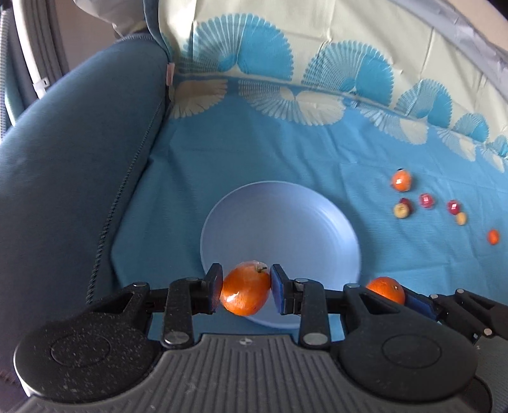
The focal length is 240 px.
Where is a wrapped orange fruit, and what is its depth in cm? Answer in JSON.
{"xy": [246, 291], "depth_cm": 13.6}
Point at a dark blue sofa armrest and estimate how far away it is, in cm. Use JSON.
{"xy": [70, 165], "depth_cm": 19.4}
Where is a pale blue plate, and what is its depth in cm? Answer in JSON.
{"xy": [279, 222], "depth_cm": 31.4}
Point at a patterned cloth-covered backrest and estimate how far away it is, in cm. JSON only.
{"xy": [317, 57], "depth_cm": 45.8}
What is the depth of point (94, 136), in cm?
23.4
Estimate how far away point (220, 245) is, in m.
0.278
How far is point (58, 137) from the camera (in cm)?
18.6
